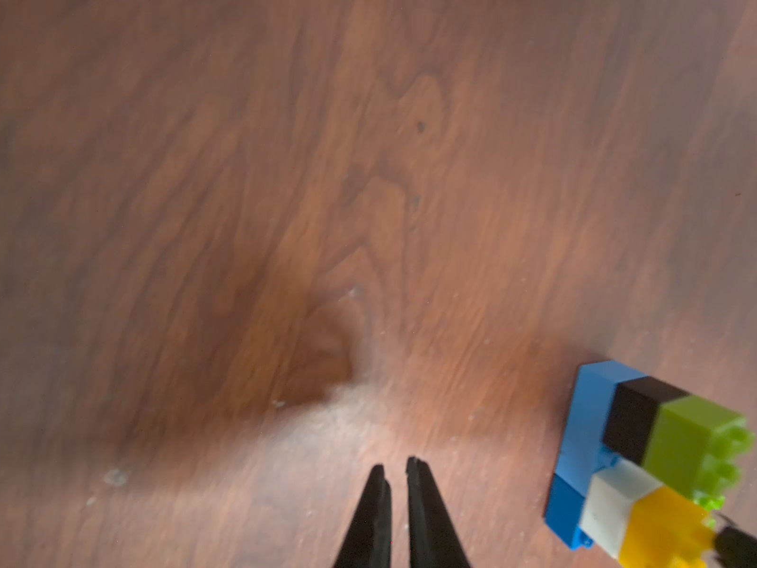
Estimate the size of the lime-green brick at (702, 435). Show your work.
Actual size ≈ 4.0 cm
Edge pixels: (678, 492), (716, 404)
Apparent size = √((716 - 678)² + (492 - 404)²) = 96 px
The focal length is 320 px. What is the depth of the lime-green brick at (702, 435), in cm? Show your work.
Distance = focal length × actual size / apparent size = 320 × 4.0 / 96 = 13.3 cm
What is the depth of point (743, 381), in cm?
27.6
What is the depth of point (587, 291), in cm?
15.8
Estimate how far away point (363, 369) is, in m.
0.112
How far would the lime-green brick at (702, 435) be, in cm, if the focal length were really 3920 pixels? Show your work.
Distance = focal length × actual size / apparent size = 3920 × 4.0 / 96 = 163.3 cm
